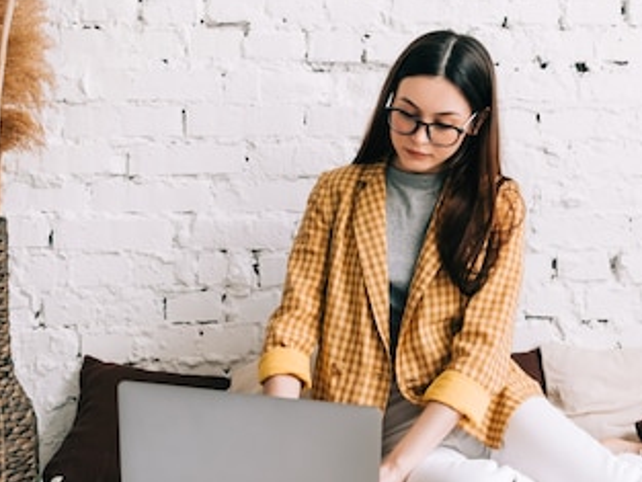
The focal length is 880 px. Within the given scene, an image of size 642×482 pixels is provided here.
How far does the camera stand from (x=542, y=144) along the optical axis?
7.05 feet

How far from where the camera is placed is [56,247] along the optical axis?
2.15 metres

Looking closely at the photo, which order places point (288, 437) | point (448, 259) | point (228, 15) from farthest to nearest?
1. point (228, 15)
2. point (448, 259)
3. point (288, 437)

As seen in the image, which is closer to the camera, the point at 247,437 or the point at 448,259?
the point at 247,437

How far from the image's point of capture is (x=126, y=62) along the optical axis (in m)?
2.15

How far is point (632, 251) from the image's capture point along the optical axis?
2148mm

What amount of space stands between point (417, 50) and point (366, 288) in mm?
468

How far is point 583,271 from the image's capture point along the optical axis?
2.15 m

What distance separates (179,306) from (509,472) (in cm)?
101

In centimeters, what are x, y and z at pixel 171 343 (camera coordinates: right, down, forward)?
(-36, 25, 215)

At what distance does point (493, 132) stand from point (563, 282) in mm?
609

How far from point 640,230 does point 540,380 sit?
48 centimetres

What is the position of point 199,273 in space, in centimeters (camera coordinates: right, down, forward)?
(-29, 8, 215)

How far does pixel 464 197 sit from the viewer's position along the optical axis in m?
1.71

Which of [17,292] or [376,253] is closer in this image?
[376,253]

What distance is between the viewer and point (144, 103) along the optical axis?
2147 millimetres

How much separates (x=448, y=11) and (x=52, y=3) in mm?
947

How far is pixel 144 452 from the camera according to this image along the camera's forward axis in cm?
127

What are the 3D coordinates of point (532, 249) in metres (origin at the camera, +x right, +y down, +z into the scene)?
(0.53, 0.02, 2.16)

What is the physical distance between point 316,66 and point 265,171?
28cm

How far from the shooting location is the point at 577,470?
4.60 feet

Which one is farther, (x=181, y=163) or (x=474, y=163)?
(x=181, y=163)

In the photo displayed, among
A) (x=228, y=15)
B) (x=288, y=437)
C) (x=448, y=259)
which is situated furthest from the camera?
(x=228, y=15)
